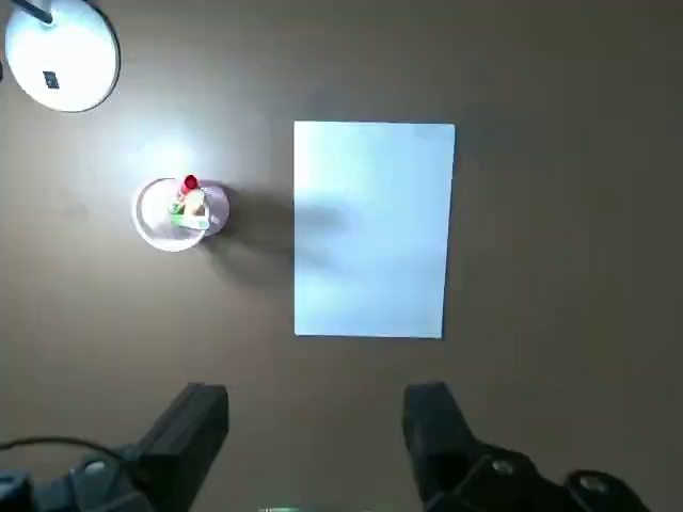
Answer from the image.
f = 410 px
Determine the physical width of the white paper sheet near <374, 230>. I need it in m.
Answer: My estimate is 0.212m.
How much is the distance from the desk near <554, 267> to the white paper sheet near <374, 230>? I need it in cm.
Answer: approx 26.1cm
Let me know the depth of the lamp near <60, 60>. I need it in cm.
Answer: I'd say 50.8cm.
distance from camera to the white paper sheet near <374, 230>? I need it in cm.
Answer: Roughly 57.2cm.
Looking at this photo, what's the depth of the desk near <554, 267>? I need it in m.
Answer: Roughly 0.581m from the viewpoint.
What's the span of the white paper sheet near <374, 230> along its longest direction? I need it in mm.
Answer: Looks like 298mm.
